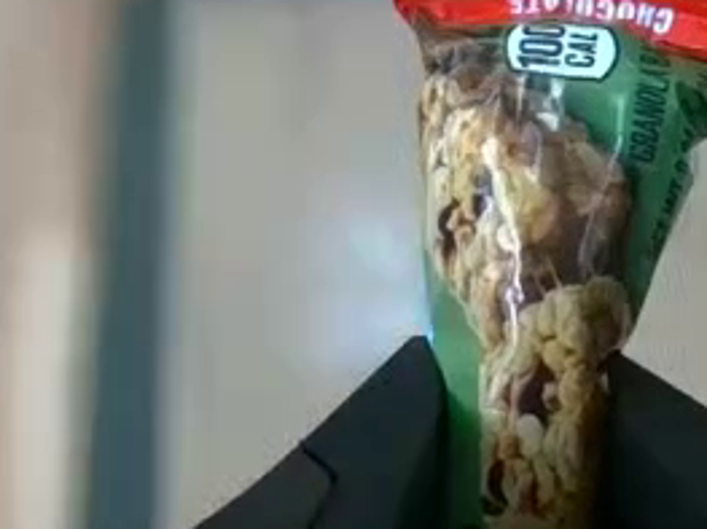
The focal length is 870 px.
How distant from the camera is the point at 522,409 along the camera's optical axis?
0.273ft

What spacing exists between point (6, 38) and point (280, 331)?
0.476 ft

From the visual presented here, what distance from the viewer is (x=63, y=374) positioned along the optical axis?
0.911ft

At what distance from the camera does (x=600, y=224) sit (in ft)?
0.28

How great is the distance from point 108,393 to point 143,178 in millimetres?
71

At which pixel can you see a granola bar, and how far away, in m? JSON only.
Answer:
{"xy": [557, 229], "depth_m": 0.086}

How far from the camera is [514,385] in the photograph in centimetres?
8.4

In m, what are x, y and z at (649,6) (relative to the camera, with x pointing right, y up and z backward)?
(0.034, 0.029, -0.095)

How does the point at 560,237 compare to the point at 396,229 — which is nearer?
the point at 560,237

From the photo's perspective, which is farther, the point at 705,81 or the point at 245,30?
the point at 245,30

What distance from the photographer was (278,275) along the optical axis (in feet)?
0.94

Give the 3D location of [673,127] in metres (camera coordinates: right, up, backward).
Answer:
(0.035, 0.015, -0.092)

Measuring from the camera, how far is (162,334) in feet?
0.92

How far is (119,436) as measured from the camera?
0.27 m

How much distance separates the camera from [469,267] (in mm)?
89

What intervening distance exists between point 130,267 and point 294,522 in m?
0.23

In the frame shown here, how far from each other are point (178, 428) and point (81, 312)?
49 millimetres

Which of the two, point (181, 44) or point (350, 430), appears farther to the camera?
point (181, 44)
